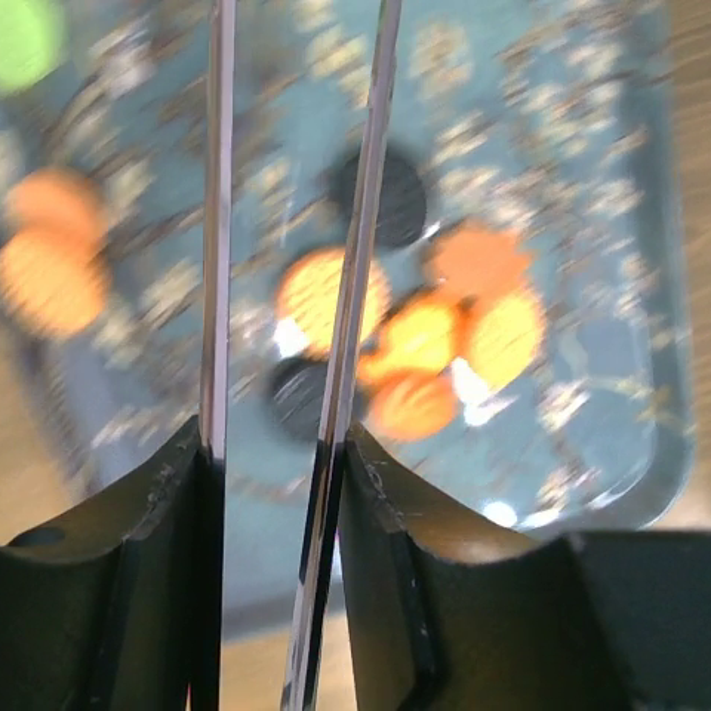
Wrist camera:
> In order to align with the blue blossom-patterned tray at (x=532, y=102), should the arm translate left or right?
right
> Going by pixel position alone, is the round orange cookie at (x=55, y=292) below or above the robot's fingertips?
above
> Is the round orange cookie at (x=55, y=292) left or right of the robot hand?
left
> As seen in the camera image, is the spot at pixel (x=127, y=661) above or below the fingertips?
below
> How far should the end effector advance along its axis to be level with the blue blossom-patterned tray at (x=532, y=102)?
16.6 cm
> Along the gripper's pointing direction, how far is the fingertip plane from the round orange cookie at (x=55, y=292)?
9.9 cm
